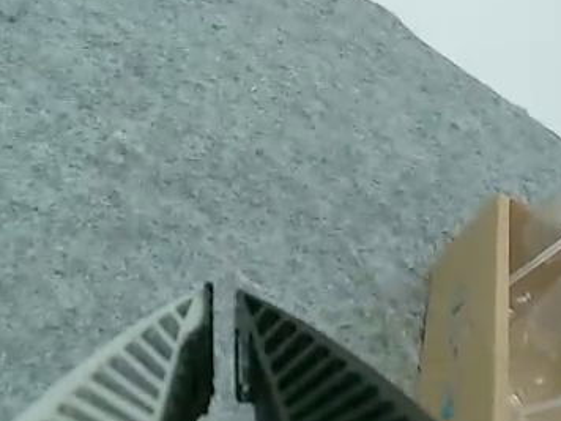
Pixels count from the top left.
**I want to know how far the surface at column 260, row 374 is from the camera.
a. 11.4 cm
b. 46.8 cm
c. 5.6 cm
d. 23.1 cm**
a.

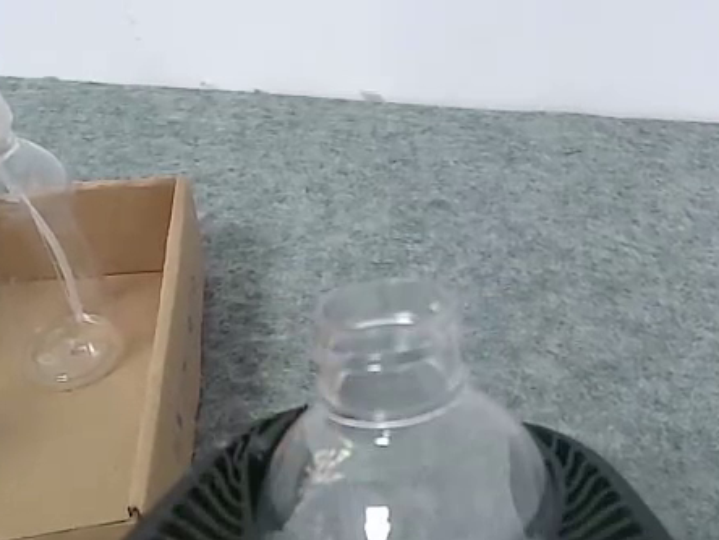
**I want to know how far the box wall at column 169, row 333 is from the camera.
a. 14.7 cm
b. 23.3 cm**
b.

